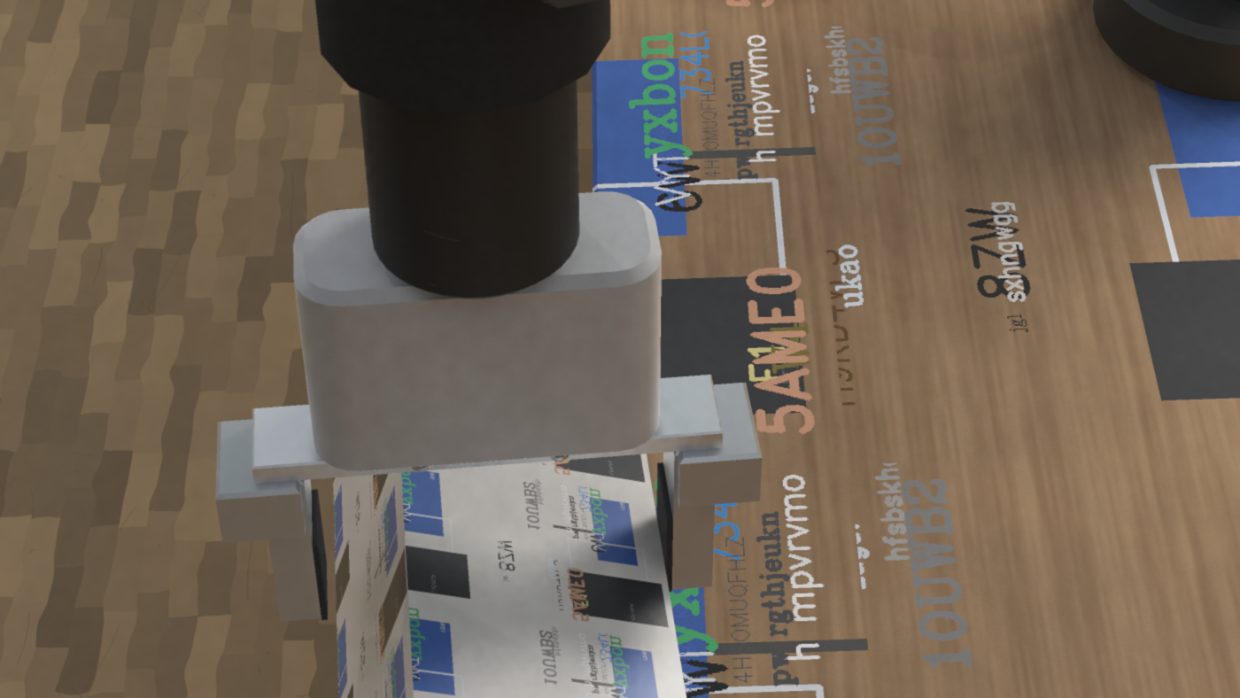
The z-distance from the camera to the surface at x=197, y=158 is seventy-six inches.
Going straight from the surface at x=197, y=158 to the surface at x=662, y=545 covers fifty-four inches.
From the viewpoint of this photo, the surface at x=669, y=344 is thirty-four inches away.
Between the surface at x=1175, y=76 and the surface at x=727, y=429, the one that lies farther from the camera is the surface at x=1175, y=76.
